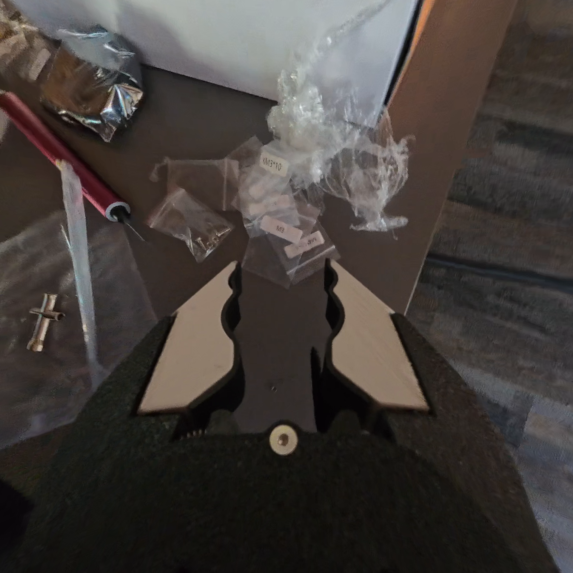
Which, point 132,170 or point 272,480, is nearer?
point 272,480

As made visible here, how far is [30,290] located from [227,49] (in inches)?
9.67

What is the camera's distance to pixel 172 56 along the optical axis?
19.5 centimetres

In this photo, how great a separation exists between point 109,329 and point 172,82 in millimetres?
219

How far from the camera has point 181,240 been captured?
193mm

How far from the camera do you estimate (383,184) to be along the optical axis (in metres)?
0.163

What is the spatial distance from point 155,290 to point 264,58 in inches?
7.22

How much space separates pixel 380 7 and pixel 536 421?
159.3 cm

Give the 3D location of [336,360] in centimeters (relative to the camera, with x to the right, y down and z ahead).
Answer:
(1.5, 2.3, 7.4)

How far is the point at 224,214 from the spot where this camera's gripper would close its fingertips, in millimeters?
74

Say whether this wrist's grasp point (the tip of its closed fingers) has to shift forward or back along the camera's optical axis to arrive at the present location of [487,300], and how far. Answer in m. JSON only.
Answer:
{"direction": "forward", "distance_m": 0.990}

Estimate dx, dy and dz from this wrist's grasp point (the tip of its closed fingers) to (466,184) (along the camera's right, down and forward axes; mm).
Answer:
(905, -498, 1059)

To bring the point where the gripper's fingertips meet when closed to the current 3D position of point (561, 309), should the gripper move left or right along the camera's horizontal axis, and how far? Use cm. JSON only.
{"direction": "right", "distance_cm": 125.4}

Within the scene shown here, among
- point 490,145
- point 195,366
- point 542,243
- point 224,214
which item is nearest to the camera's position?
point 195,366

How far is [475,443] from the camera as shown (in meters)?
0.054

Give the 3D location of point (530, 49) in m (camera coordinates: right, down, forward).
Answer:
(1.262, -1.230, 1.245)

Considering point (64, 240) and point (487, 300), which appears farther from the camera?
point (487, 300)

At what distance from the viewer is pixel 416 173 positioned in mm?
177

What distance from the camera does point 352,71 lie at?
14.4cm

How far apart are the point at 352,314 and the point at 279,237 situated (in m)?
0.105

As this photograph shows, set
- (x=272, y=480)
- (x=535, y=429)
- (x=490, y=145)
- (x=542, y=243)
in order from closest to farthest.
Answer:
(x=272, y=480) → (x=535, y=429) → (x=542, y=243) → (x=490, y=145)

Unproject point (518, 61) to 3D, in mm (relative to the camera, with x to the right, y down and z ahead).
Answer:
(1204, -1168, 1245)

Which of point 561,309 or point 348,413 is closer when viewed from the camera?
point 348,413

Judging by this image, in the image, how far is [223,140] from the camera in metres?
0.199

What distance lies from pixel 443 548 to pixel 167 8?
0.273 m

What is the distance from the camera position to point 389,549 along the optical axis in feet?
0.125

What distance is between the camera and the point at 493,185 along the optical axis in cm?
119.4
